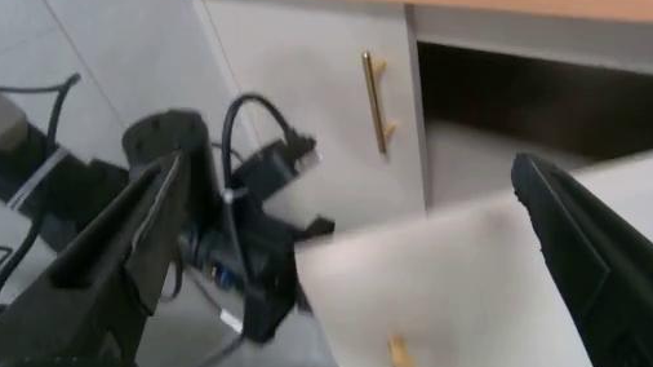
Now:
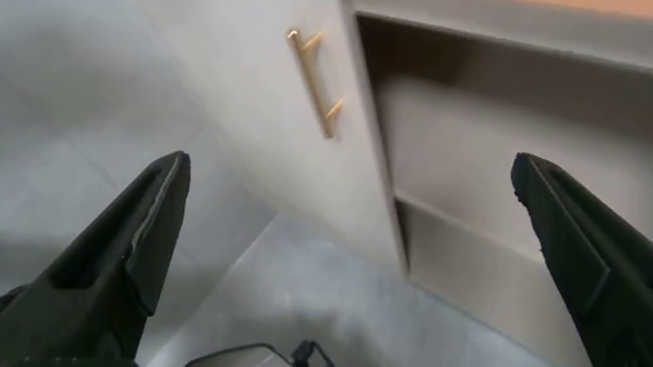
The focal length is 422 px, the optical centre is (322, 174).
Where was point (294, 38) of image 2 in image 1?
[368, 58]
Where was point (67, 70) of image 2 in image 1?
[151, 93]
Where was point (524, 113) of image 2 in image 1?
[555, 153]
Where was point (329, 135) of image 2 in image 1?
[384, 150]
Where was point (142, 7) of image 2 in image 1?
[222, 44]
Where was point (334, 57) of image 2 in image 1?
[396, 80]
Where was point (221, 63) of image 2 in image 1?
[286, 93]
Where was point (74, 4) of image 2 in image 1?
[166, 38]
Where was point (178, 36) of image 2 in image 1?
[250, 70]
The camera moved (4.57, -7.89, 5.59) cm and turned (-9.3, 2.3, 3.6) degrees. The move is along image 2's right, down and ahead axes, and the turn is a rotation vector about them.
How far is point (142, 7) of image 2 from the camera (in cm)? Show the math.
Match in image 1: (222, 44)
Lens distortion: small
Without the rotation = (222, 44) rotated by (9.3, -2.3, -3.6) degrees = (186, -30)
Shift in x = 186 - 142 = 44 px
Pixels from centre = 186 - 322 = -136 px
Depth = (focal length * move right - pixels from centre * move ahead) / shift = (422 * 4.57 - (-136) * 5.59) / 44 = (1928.54 - (-760.24)) / 44 = 2688.78 / 44 = 61.1 cm
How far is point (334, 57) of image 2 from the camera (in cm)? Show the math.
Match in image 1: (396, 80)
Lens distortion: small
Without the rotation = (396, 80) rotated by (9.3, -2.3, -3.6) degrees = (373, 1)
Shift in y = 1 - 57 = -56 px
Pixels from centre = 1 - 174 = -173 px
Depth = (focal length * move down - pixels from centre * move ahead) / shift = (422 * (-7.89) - (-173) * 5.59) / (-56) = (-3329.58 - (-967.07)) / (-56) = -2362.51 / (-56) = 42.2 cm
